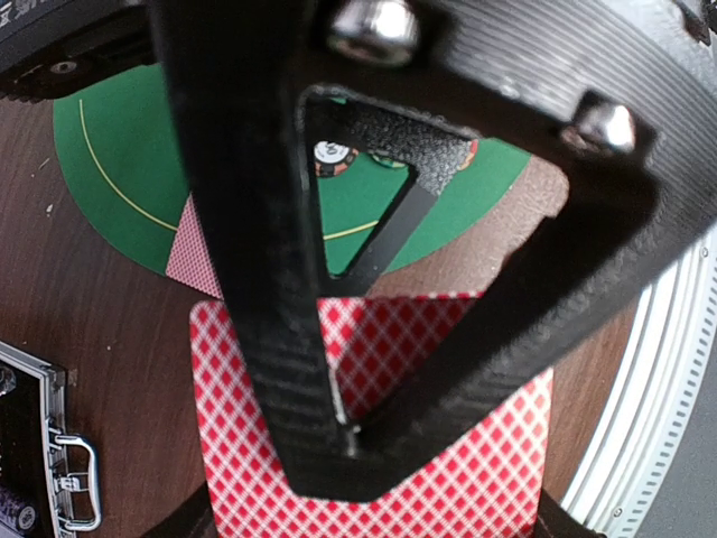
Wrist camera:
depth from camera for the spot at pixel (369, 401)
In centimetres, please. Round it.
6 centimetres.

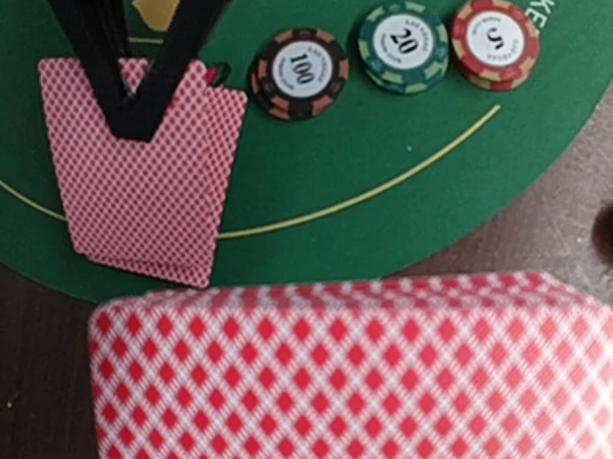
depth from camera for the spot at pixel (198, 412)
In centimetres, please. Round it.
6 centimetres.

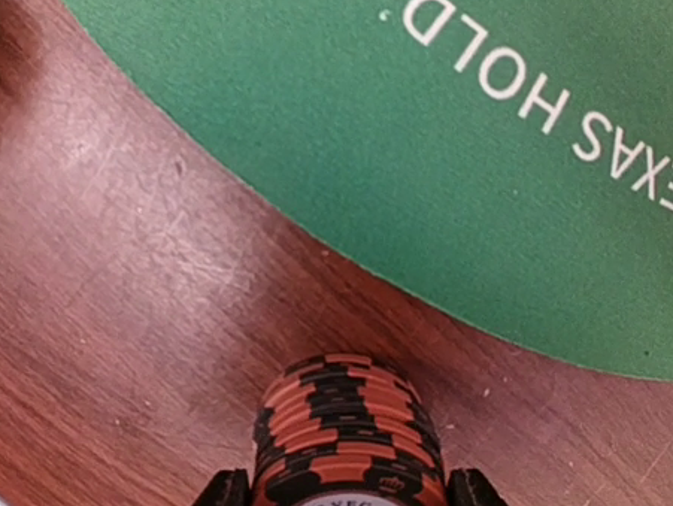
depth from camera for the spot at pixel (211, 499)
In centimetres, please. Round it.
8 centimetres.

